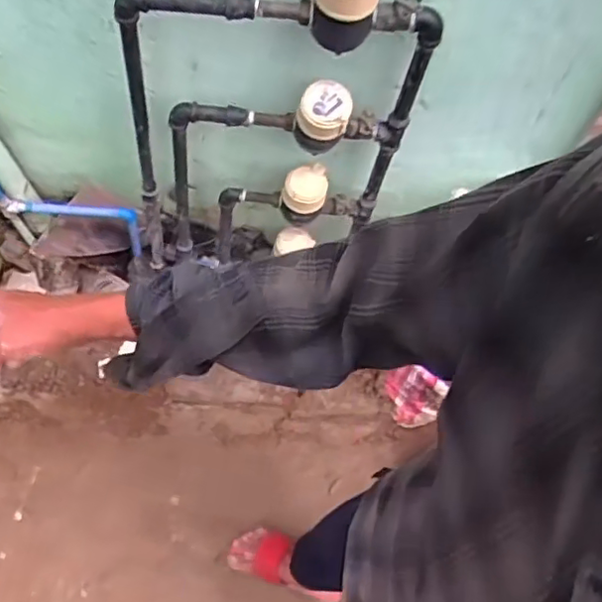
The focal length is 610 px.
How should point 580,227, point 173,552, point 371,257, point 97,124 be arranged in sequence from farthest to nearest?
point 173,552, point 97,124, point 371,257, point 580,227

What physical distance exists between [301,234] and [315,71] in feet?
1.429

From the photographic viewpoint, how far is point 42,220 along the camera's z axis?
4.414 ft

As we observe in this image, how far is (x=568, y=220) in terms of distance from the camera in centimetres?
28.1

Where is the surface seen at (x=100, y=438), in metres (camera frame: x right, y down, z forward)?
(-0.501, 0.344, 1.471)

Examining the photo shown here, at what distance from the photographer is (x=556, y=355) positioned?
0.913 feet

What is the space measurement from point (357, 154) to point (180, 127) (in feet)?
1.150

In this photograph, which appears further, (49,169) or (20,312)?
(49,169)

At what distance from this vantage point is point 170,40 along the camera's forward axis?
95.4 cm

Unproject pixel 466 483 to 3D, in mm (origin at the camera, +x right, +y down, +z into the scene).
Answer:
(94, 104, 353)

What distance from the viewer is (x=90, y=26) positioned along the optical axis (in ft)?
3.216

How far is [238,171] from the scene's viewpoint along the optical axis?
128.9 cm

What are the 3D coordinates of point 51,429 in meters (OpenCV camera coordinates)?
(-0.633, 0.326, 1.481)

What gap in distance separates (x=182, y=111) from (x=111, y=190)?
1.323 ft

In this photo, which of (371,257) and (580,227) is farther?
(371,257)

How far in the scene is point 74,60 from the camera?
104.3cm

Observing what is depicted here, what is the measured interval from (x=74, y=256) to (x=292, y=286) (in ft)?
3.682

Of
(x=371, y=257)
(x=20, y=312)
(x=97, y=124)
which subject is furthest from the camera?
(x=97, y=124)

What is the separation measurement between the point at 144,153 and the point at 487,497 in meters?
1.017

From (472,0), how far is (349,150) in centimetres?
37.9

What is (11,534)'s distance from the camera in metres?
1.381

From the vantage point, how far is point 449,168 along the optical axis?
1.253 meters

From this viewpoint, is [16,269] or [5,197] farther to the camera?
[16,269]
